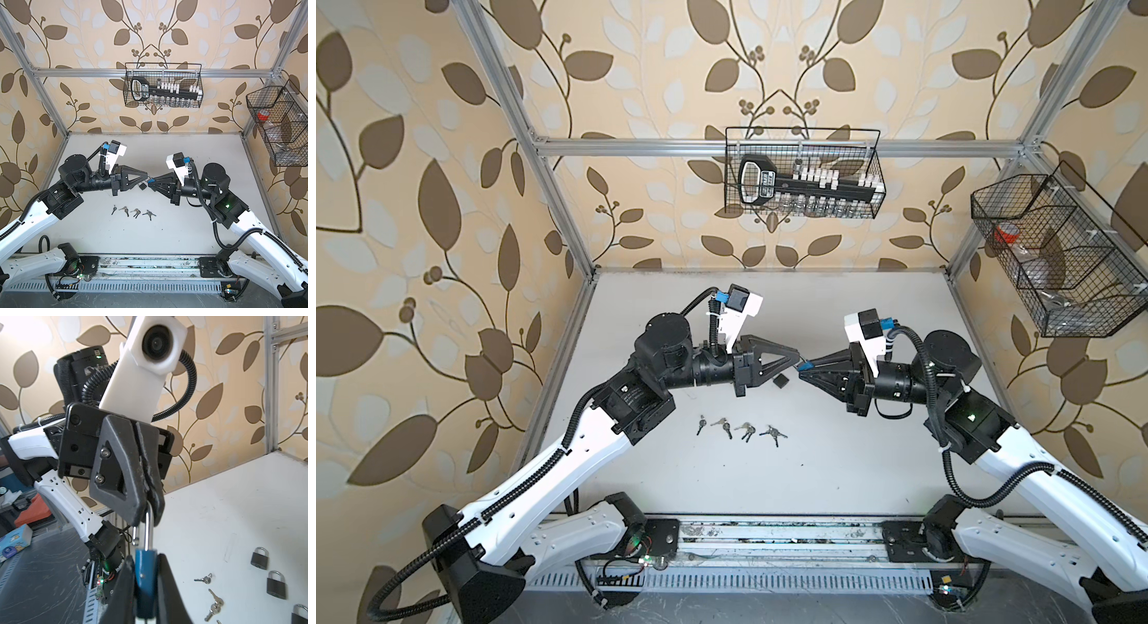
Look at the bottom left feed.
How far is the blue padlock at (144, 579) away from the spot at (173, 355), in m? Answer: 0.128 meters
How far is the spot at (270, 480) away from the spot at (236, 355), in m? Answer: 0.460 meters
How far is the spot at (165, 544) away from the spot at (305, 610), in m? Answer: 0.328 meters
How far is the spot at (266, 343) away from the spot at (189, 459), in m? Answer: 0.496 meters
Measured from the camera, is the spot at (236, 355) farther than the blue padlock at (144, 579)? Return a boolean. Answer: true
At what distance from the camera does the spot at (165, 544) appear, in m? Answer: 0.557 meters
